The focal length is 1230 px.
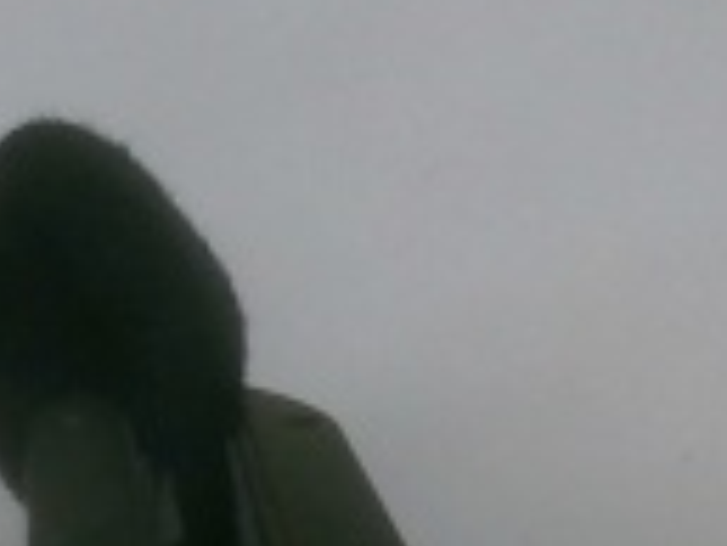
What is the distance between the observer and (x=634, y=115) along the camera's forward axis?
0.343 m

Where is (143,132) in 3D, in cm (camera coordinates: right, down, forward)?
(-5.3, -3.4, 29.7)

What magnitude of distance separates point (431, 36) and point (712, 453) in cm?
12.3

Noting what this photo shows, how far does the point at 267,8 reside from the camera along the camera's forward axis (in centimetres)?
32.0

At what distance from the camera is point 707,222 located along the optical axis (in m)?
0.338

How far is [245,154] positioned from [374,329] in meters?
0.053

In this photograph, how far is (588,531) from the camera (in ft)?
0.975

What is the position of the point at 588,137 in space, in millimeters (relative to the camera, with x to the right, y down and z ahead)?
(53, -33, 337)

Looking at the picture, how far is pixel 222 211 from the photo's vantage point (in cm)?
29.6

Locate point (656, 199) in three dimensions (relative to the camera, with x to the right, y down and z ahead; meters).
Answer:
(0.070, -0.017, 0.336)

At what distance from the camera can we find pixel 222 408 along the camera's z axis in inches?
4.34

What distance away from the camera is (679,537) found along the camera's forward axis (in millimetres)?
304

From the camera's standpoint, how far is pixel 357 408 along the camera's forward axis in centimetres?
29.0

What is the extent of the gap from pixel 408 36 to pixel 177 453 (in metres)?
0.237

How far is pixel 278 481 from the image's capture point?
94 mm

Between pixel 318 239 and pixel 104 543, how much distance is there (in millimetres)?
221
